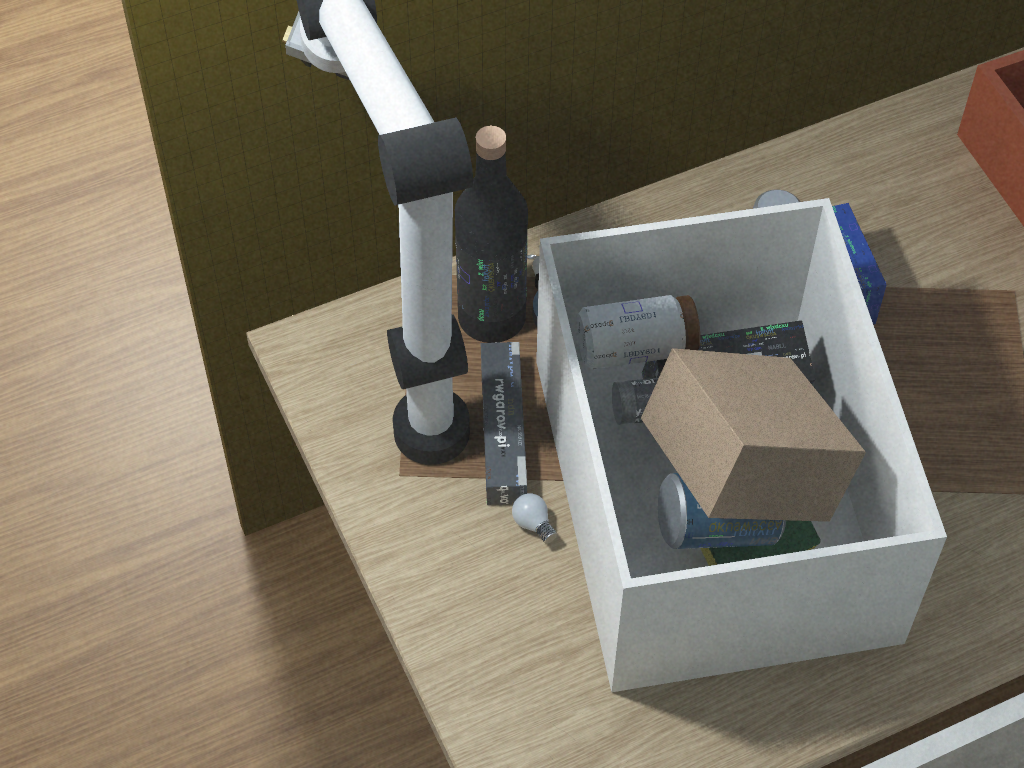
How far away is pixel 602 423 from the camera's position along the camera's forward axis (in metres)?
2.08

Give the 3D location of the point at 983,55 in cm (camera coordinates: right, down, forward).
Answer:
(68.7, -47.9, 281.7)

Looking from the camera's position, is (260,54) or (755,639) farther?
(260,54)

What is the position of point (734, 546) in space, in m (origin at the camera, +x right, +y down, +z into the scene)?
(0.219, 0.160, 1.898)

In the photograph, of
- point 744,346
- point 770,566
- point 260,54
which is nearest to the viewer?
point 770,566

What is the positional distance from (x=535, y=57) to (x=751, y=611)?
2.814 ft

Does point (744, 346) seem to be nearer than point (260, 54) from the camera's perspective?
Yes

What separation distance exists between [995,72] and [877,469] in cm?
56.2

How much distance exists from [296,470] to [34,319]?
0.60 m

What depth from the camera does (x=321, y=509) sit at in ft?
9.81

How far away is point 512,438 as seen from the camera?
202.3cm

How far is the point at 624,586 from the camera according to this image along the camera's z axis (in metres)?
1.72

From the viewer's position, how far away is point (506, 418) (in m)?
2.04

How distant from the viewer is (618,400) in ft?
6.35

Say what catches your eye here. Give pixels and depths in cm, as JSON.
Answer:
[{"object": "bulb", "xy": [533, 516], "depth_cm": 198.0}, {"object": "jar", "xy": [637, 330], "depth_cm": 192.9}]

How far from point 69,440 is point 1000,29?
155.0 centimetres

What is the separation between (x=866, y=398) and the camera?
191.1 cm

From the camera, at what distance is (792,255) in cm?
202.7
